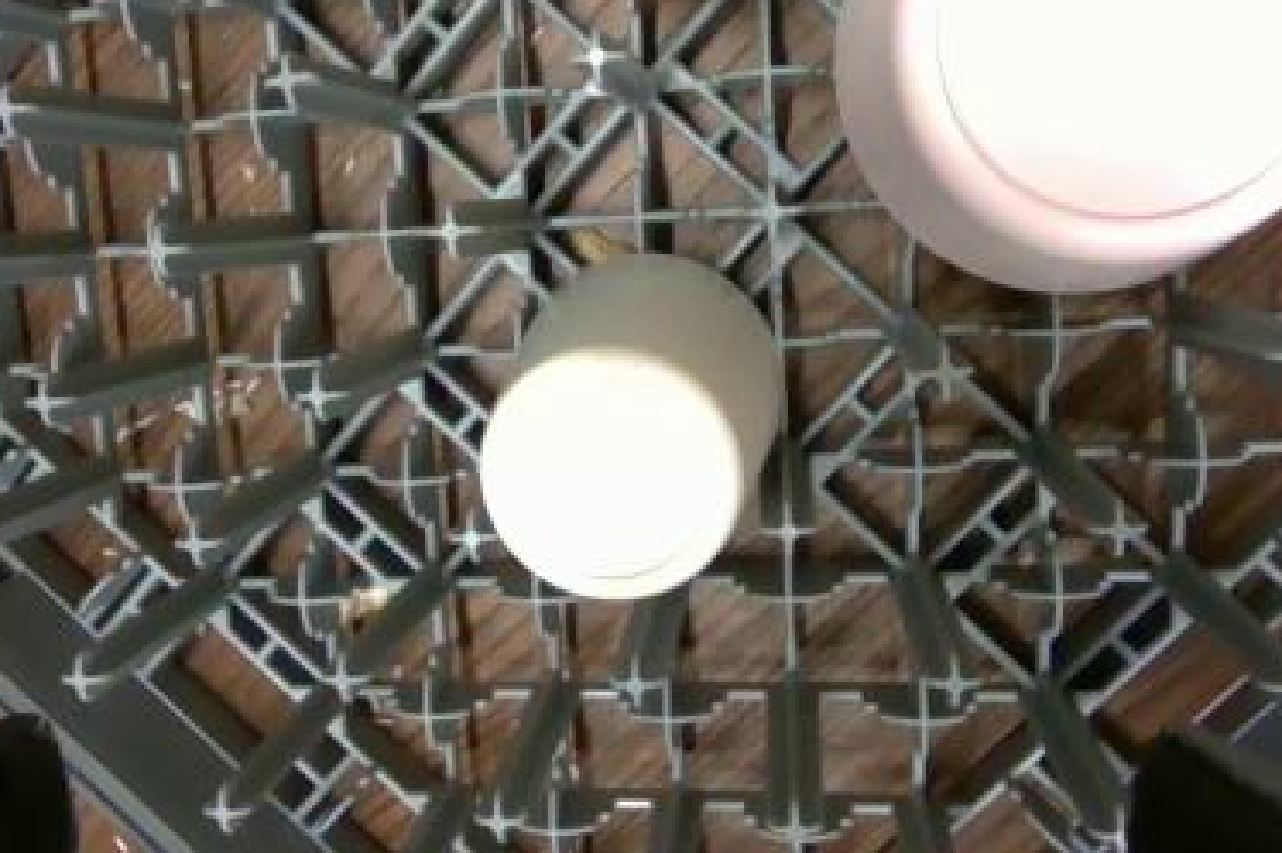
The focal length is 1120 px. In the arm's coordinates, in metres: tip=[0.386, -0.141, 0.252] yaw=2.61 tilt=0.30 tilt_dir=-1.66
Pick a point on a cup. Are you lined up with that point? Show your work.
Cup: pixel (1112, 32)
Spot straight below the gripper: (690, 434)
Error right in the image ≈ 0.084 m
Error up in the image ≈ 0.083 m
Image right, in the arm's axes = (cos(yaw), sin(yaw)) = (cos(2.61), sin(2.61)) = (-0.862, 0.507)
Image up, in the arm's axes = (-sin(yaw), cos(yaw)) = (-0.507, -0.862)
Move = error right × image right + error up × image up = 0.084 × (-0.862, 0.507) + 0.083 × (-0.507, -0.862) = (-0.114, -0.029) m
Goal = tip + move = (0.386, -0.141) + (-0.114, -0.029) = (0.272, -0.170) m
Length of the move = √((-0.114)² + (-0.029)²) = 0.118 m
Lined up (within 0.02 m)? 0.118 ≥ 0.02, so no
